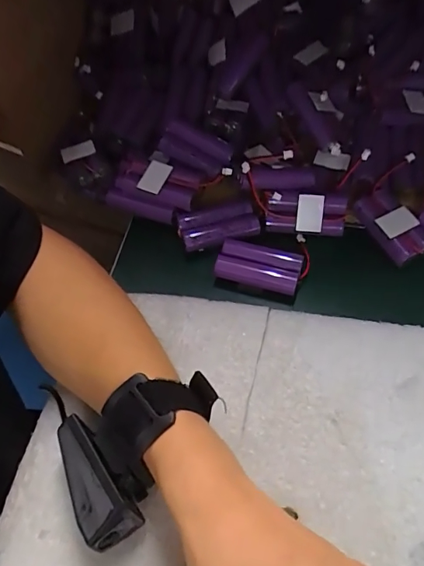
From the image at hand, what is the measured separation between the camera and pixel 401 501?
258 mm

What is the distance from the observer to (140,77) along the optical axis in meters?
0.450

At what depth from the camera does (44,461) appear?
28.5 cm

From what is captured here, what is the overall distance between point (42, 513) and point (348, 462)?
0.184 meters

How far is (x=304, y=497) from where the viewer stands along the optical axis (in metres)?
0.262

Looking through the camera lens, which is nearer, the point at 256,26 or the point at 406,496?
the point at 406,496

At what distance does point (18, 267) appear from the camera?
0.316 m

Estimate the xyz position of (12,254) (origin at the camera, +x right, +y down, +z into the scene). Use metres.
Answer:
(-0.140, -0.020, 0.314)

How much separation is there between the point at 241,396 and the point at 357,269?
0.148m

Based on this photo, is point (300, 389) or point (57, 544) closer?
point (57, 544)

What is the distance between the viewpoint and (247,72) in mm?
443

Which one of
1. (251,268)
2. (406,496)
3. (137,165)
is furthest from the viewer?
(137,165)

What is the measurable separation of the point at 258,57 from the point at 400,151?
0.516 ft

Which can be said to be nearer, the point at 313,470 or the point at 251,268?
the point at 313,470

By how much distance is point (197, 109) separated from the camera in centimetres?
44.9

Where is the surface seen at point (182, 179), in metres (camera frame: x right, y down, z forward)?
(-0.025, -0.089, 0.387)

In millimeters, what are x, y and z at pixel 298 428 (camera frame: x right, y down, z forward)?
(55, 92, 285)

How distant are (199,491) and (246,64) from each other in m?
0.390

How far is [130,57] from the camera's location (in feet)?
1.479

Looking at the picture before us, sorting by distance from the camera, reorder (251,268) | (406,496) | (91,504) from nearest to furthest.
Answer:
1. (91,504)
2. (406,496)
3. (251,268)

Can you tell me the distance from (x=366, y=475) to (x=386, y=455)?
17 millimetres

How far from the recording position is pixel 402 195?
38.9 cm

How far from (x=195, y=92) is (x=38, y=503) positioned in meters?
0.375
